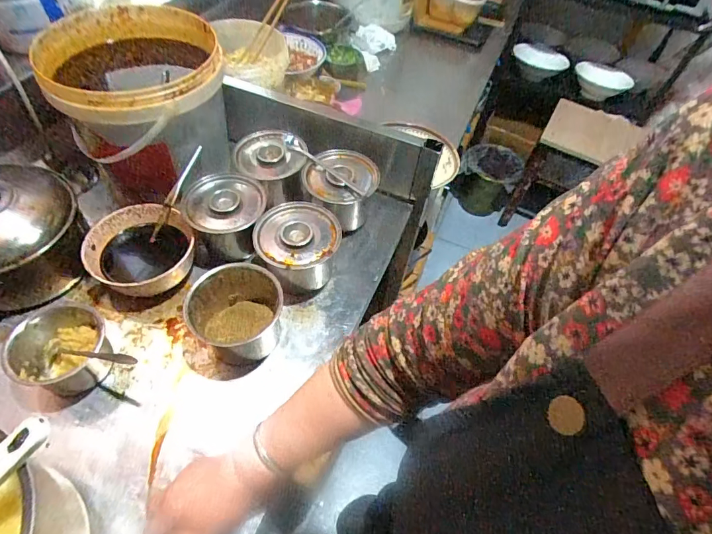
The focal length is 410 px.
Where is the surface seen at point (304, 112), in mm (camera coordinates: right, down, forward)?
(-90, -269, 718)

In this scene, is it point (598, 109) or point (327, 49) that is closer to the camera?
point (327, 49)

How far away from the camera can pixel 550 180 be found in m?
1.650

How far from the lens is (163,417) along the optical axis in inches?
19.59

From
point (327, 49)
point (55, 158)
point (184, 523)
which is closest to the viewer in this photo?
point (184, 523)

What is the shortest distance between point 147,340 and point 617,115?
1.705 m

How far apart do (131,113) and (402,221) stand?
437 millimetres

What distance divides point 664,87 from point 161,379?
1768 mm

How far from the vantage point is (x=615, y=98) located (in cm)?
153.3

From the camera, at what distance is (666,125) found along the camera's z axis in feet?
0.608

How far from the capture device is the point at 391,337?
0.321m

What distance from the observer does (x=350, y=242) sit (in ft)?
2.239

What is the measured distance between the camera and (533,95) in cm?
174.7

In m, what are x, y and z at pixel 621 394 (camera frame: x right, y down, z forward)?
(0.103, 0.049, 0.160)

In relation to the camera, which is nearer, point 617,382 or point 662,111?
point 617,382

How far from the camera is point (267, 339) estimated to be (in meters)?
0.560

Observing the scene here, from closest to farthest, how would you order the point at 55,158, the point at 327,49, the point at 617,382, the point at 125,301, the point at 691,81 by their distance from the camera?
1. the point at 617,382
2. the point at 125,301
3. the point at 55,158
4. the point at 327,49
5. the point at 691,81

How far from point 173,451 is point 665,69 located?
1872mm

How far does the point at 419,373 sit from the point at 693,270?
19.4 centimetres

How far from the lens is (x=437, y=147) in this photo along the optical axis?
68.8cm

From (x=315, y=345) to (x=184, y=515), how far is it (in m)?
0.248

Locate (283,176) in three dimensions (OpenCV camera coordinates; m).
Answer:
(-0.113, -0.141, 0.646)

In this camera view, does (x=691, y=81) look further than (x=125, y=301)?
Yes
